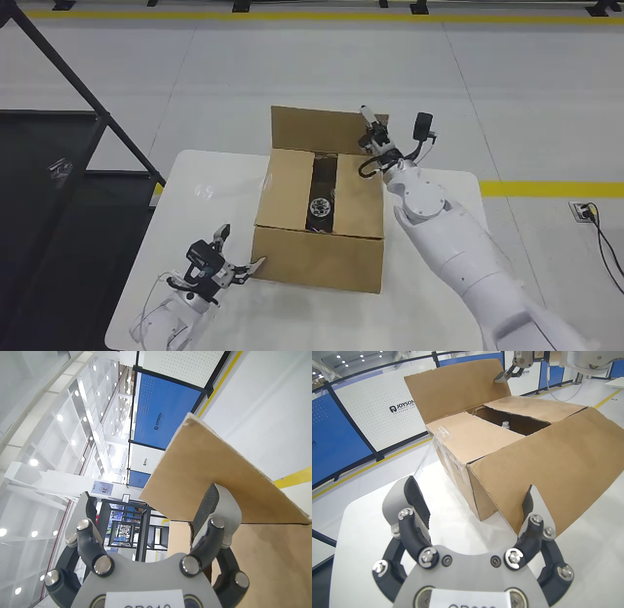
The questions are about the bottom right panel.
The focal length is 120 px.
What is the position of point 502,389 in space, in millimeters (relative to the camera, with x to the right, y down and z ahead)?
(103, -294, 368)

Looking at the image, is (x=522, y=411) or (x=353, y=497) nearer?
(x=522, y=411)

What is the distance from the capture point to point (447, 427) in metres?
0.26

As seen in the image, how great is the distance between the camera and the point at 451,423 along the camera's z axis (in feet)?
0.91

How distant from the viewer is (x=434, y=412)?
31.6 cm

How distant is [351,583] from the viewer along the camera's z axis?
206 mm

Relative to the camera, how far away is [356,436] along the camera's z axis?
160.4 centimetres

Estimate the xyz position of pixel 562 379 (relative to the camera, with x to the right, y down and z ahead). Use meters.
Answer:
(2.997, -3.311, 3.444)

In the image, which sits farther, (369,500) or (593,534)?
(369,500)

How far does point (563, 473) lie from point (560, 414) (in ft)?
0.51

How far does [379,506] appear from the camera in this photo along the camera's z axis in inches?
13.47

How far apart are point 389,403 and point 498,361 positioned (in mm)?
1995

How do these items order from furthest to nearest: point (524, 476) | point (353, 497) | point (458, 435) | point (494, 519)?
point (353, 497) > point (494, 519) > point (458, 435) > point (524, 476)

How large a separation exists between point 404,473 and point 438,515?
1492mm

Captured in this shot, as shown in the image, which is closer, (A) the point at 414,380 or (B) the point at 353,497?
(A) the point at 414,380

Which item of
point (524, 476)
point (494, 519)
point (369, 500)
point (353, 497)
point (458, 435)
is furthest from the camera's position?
point (353, 497)

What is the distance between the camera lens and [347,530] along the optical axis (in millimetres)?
296

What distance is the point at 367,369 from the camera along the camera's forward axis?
134.5 centimetres

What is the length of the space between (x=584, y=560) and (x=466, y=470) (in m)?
0.26

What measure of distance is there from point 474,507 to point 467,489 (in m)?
0.05

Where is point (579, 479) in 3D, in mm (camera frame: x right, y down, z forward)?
(144, -1, 147)

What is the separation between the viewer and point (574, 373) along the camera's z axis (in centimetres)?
357.1

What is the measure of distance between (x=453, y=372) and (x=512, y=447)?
31.3 centimetres
